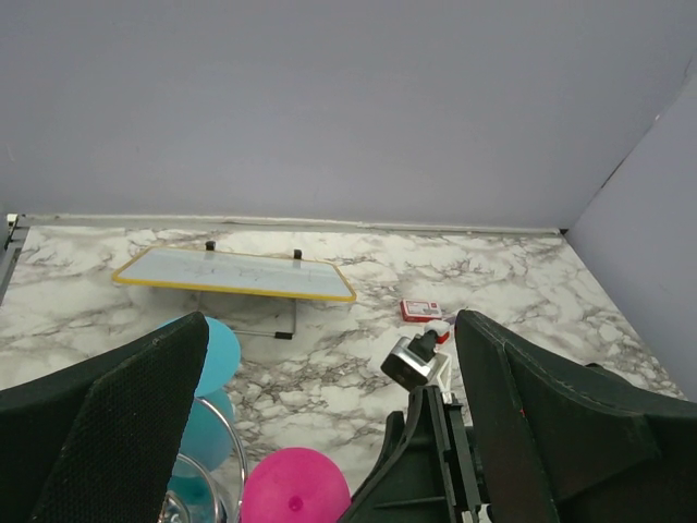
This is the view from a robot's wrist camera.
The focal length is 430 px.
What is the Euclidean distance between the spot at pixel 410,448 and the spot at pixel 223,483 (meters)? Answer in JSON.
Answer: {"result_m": 0.308}
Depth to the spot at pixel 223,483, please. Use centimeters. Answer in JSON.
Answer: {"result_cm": 49.9}
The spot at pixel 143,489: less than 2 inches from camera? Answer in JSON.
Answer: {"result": false}
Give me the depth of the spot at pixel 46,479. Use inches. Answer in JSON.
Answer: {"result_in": 2.7}
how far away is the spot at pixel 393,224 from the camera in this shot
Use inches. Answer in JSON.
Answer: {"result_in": 36.0}
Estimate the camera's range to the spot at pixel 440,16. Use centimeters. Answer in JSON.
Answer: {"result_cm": 62.3}
